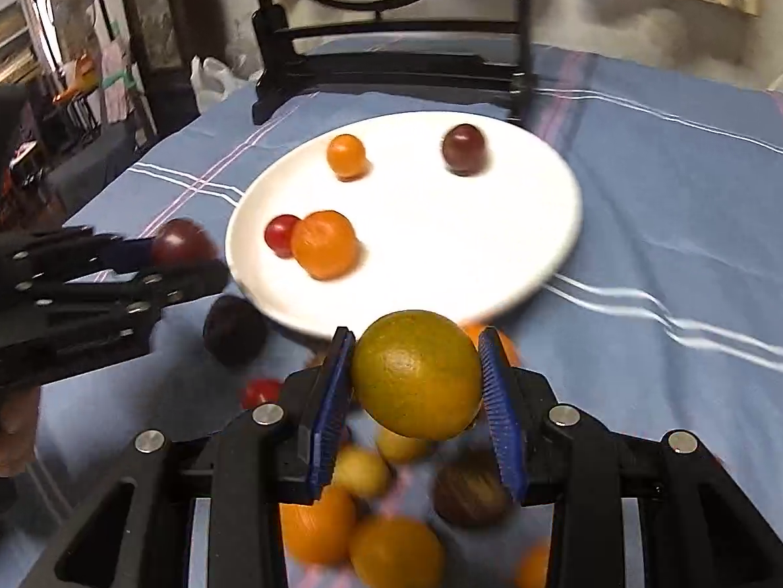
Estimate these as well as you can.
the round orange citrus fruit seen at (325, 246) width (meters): 0.044
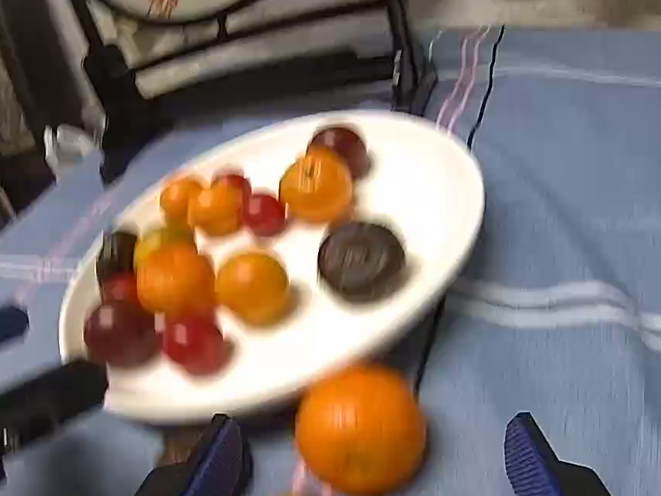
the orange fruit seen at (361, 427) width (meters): 0.042
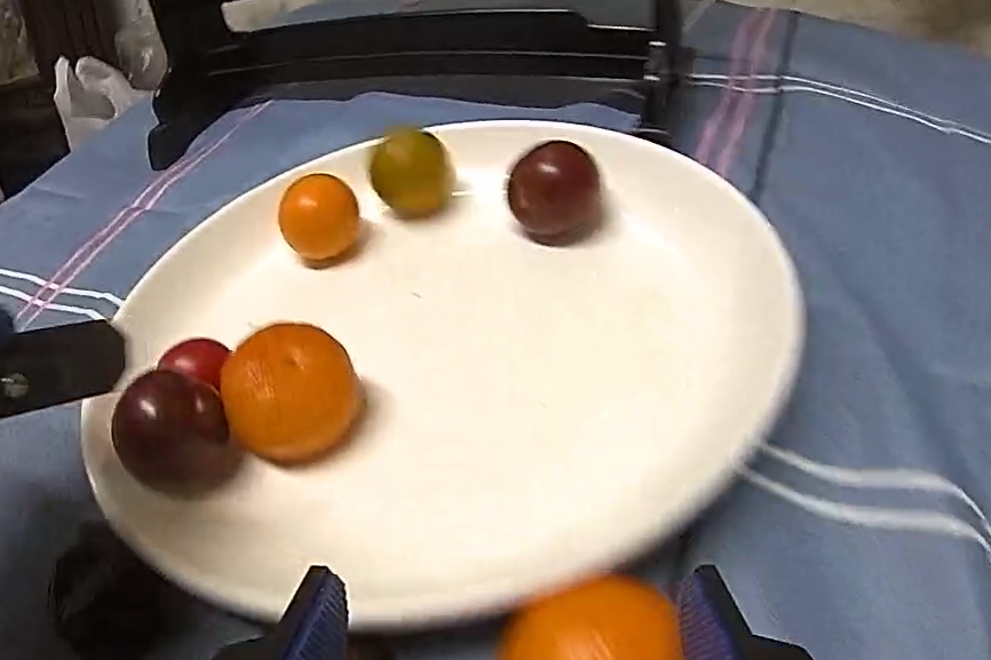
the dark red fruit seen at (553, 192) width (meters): 0.038
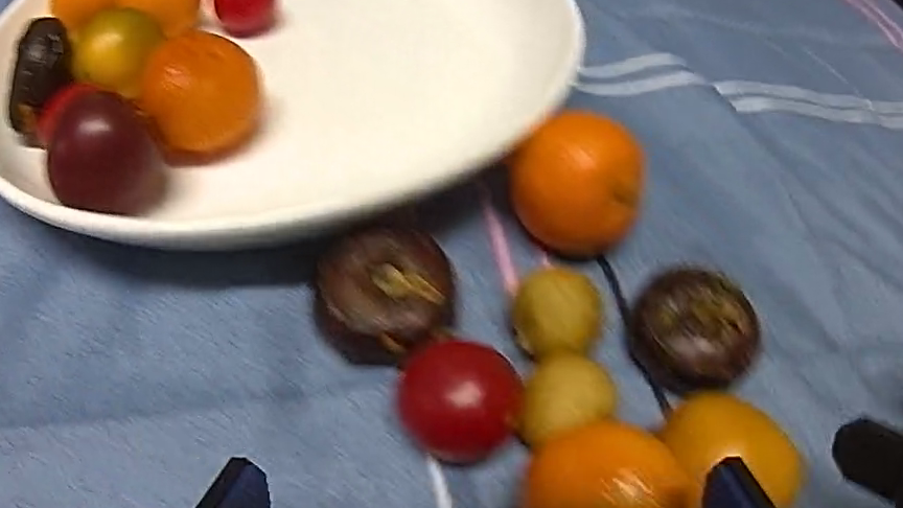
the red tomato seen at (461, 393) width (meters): 0.030
